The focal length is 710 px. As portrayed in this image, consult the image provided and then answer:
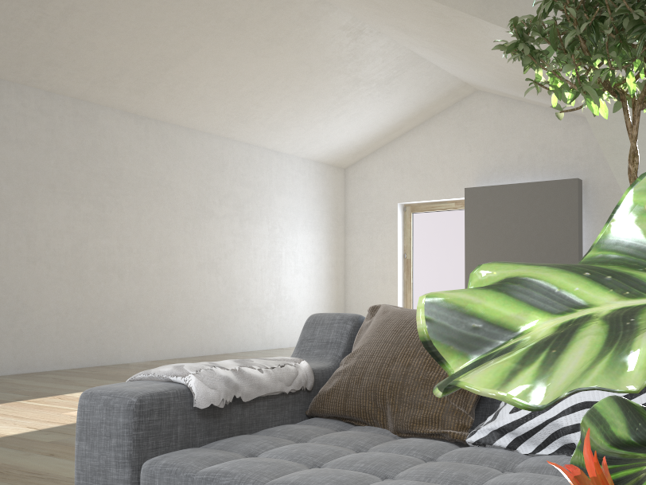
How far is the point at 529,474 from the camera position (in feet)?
4.18

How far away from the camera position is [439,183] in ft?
34.0

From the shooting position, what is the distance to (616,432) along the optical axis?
221mm

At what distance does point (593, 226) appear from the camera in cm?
895

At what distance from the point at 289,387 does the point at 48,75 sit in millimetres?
6176

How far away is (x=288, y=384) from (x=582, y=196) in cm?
804

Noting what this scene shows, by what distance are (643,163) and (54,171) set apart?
590 centimetres

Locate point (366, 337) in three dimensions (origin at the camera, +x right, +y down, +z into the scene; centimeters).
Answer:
(12, 26, 194)

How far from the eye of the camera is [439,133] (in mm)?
10430

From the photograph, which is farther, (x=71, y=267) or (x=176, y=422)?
(x=71, y=267)

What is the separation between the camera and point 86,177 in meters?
7.69

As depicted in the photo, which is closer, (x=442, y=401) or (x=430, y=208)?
(x=442, y=401)

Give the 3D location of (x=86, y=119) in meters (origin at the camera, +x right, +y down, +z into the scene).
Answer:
(-2.45, -1.28, 7.73)

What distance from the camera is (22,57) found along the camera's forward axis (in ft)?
22.4

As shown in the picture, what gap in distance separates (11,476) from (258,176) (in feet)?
23.1

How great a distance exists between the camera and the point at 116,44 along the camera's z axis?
23.0 feet

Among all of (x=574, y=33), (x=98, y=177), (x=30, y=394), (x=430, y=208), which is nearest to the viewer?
(x=574, y=33)

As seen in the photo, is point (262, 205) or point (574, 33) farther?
point (262, 205)

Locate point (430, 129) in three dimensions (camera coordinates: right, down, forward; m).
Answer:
(1.60, -1.69, 10.53)

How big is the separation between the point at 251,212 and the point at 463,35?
414 cm

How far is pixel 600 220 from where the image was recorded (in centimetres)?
890

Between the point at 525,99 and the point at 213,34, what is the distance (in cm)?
436

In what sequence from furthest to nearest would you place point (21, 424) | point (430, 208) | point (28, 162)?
point (430, 208) > point (28, 162) > point (21, 424)
